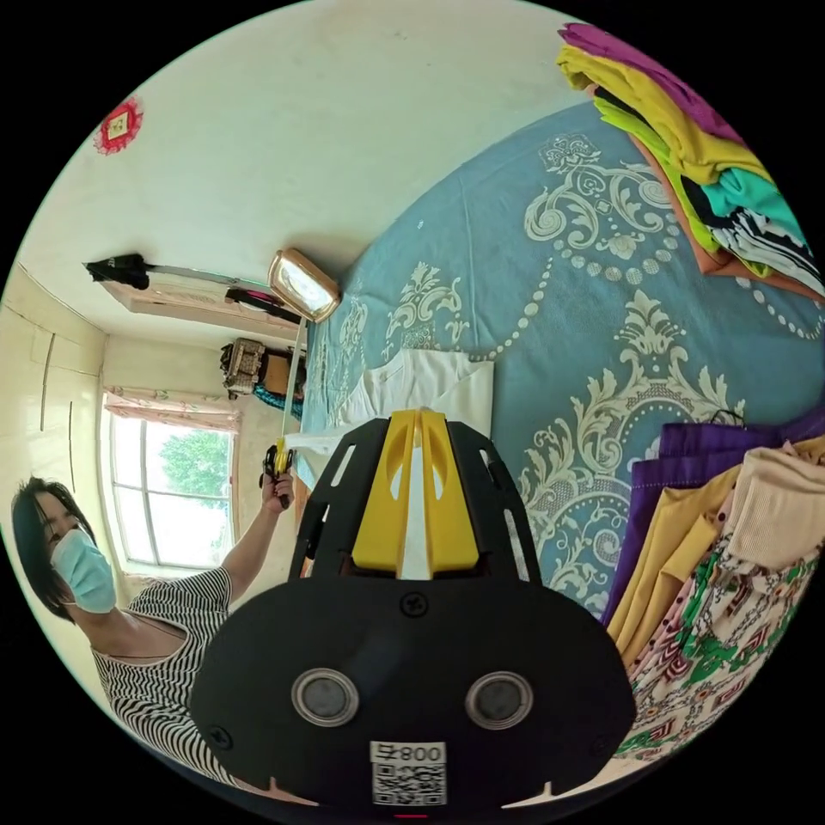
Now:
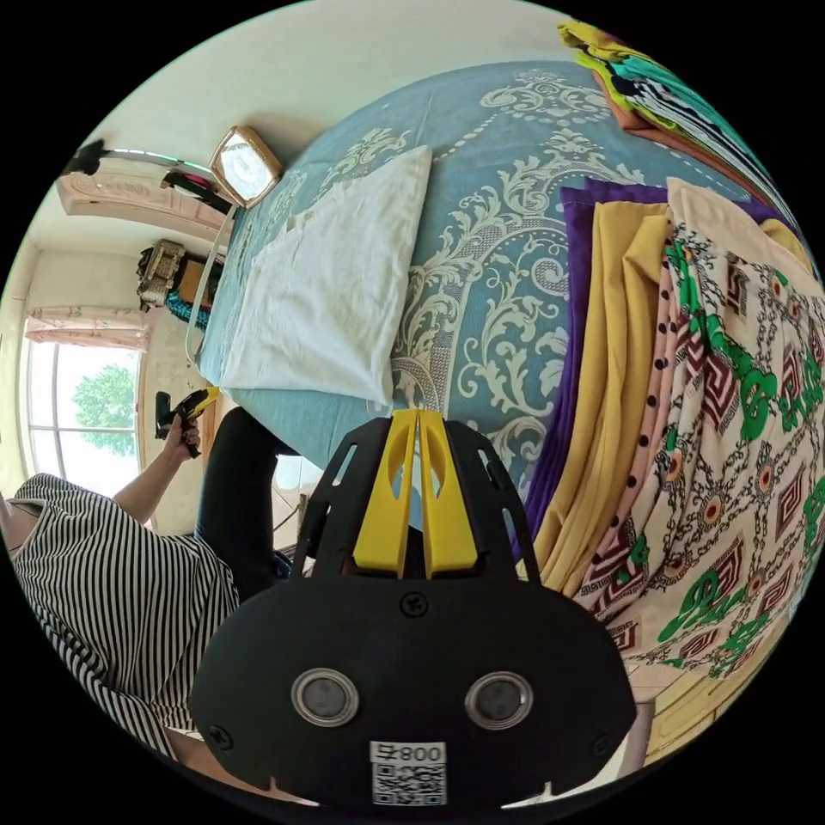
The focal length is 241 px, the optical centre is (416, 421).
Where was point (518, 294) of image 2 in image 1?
[580, 559]
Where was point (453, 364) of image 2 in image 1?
hidden
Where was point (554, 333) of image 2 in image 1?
[601, 594]
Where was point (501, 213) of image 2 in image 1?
[575, 465]
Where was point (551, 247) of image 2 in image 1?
[615, 517]
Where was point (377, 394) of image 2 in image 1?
hidden
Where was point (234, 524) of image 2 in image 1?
hidden
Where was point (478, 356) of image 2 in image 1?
hidden
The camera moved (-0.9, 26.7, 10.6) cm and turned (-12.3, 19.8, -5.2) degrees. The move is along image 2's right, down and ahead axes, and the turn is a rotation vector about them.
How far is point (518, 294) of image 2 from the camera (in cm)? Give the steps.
Same point in image 1: (580, 559)
Lens distortion: too large to triangulate
Depth by eye ≈ 22.3 cm
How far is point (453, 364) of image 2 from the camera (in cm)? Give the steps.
Same point in image 1: hidden, so can't triangulate
Depth by eye ≈ 26.2 cm
